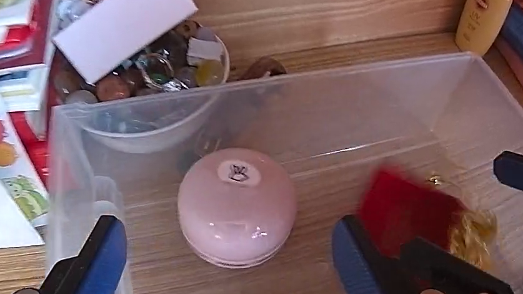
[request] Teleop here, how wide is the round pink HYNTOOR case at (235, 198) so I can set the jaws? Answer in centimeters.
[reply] ~6.0 cm
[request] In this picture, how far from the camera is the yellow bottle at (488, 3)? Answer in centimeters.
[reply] ~28.3 cm
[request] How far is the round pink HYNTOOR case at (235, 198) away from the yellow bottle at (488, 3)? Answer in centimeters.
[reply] ~29.6 cm
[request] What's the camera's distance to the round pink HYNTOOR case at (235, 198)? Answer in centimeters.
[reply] ~18.0 cm
